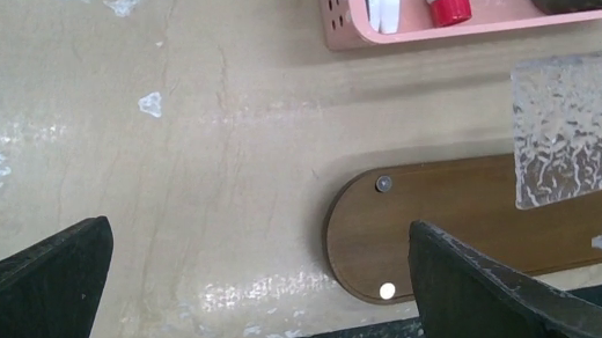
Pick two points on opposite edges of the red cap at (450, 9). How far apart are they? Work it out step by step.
Real size ≈ 2.8 cm
Endpoints: (432, 14), (469, 5)
Size in pixels = sqrt((469 - 432)^2 + (14 - 5)^2) = 38 px
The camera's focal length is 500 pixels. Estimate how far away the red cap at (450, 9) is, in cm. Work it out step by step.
Distance = focal length * real size / size in pixels = 500 * 2.8 / 38 = 36.8 cm
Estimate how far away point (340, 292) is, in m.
0.387
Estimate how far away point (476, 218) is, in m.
0.387
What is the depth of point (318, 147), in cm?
37.8
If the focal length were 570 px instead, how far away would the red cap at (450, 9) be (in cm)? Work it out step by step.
Distance = focal length * real size / size in pixels = 570 * 2.8 / 38 = 42.0 cm
